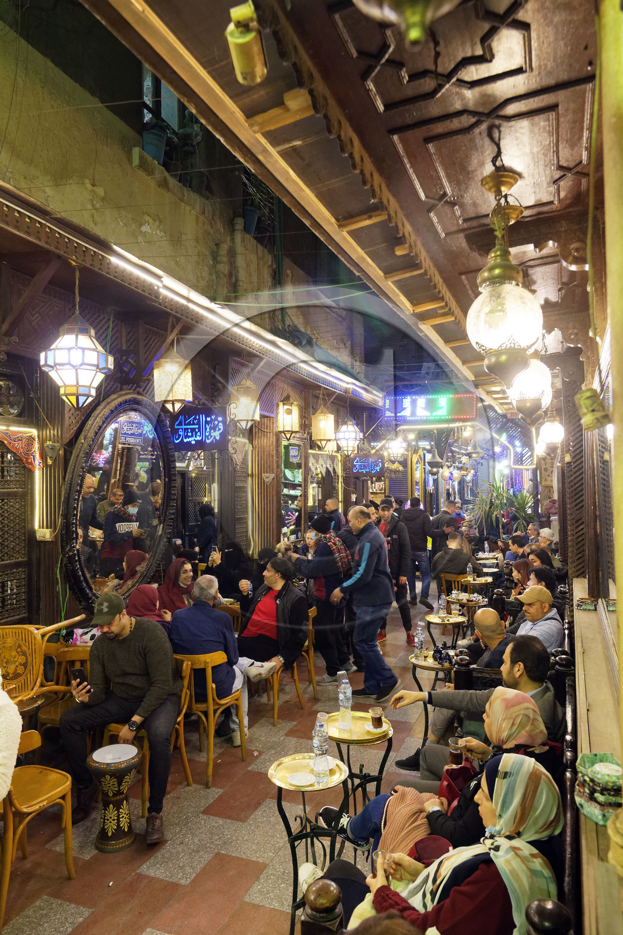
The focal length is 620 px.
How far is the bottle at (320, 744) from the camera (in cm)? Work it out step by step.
Opposite edges: (319, 712), (322, 785)
Physical size ≈ 29.9 cm
Apparent size = √((322 − 319)² + (785 − 712)²) = 73 px
Distance from the camera = focal length × physical size / apparent size = 620 × 29.9 / 73 = 253.9 cm
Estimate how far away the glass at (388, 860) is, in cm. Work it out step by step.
Opposite edges: (388, 851), (388, 880)
Physical size ≈ 9.7 cm
Apparent size = 880 − 851 = 29 px
Distance from the camera = focal length × physical size / apparent size = 620 × 9.7 / 29 = 207.4 cm
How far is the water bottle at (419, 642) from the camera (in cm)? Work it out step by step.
Opposite edges: (419, 626), (419, 659)
Physical size ≈ 23.6 cm
Apparent size = 659 − 626 = 33 px
Distance from the camera = focal length × physical size / apparent size = 620 × 23.6 / 33 = 443.4 cm
